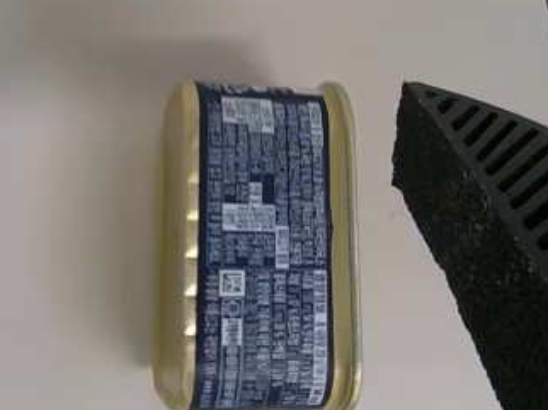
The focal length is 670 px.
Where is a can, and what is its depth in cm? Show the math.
Location: (257, 334)
Edges: (158, 247), (356, 249)
Apparent size = √((356 - 158)² + (249 - 247)²) = 198 px
Physical size ≈ 5.8 cm
Distance from the camera = focal length × physical size / apparent size = 670 × 5.8 / 198 = 19.6 cm
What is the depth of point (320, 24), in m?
0.266
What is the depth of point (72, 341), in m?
0.221
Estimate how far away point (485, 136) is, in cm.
10.0
